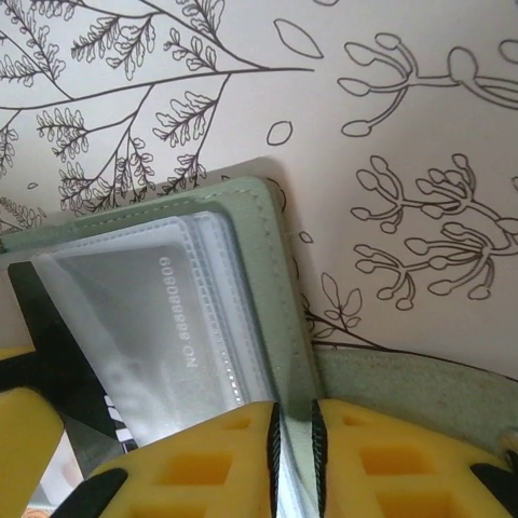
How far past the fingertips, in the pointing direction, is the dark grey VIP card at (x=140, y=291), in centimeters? 2.1 cm in the pointing direction.
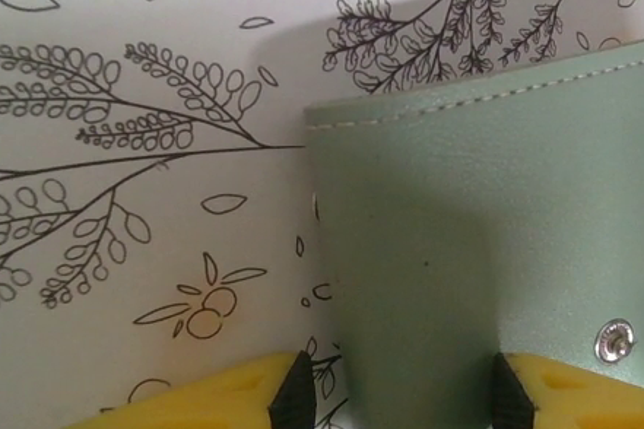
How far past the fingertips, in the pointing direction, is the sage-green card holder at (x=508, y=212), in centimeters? 0.9 cm in the pointing direction.
